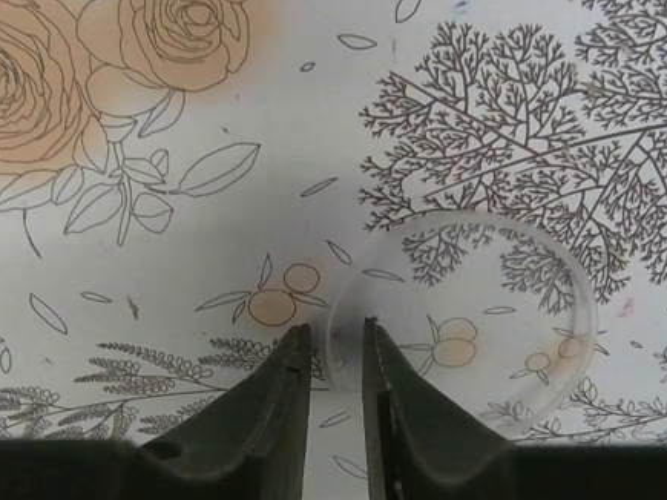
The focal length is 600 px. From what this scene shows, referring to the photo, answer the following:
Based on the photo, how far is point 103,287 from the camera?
145 millimetres

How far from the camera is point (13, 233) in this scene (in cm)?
13.9

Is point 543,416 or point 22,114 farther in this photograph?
point 543,416

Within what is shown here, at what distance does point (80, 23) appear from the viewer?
121 mm

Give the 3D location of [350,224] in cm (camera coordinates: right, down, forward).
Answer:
(0.4, -0.6, 13.9)

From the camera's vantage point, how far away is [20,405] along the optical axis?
16.0 centimetres

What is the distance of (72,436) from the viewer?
6.48 inches

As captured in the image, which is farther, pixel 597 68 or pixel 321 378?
pixel 321 378

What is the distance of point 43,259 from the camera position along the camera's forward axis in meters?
0.142

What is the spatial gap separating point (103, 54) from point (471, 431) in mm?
101

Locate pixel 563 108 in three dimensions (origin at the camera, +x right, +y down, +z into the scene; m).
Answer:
(0.049, -0.030, 0.127)

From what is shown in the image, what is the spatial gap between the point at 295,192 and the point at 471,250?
0.043 meters

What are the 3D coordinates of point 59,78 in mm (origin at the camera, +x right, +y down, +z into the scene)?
(-57, -35, 125)

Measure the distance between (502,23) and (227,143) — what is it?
0.062 metres

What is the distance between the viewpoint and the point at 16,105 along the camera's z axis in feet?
0.417

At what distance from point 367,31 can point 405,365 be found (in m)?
0.066

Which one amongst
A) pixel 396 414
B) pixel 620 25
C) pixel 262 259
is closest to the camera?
pixel 396 414

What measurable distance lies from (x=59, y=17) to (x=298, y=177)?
0.057m

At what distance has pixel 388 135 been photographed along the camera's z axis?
130 millimetres

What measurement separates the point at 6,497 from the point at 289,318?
117mm

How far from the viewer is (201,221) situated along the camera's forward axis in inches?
5.44

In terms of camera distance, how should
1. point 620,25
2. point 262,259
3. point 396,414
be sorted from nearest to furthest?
point 396,414 → point 620,25 → point 262,259

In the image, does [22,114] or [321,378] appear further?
[321,378]
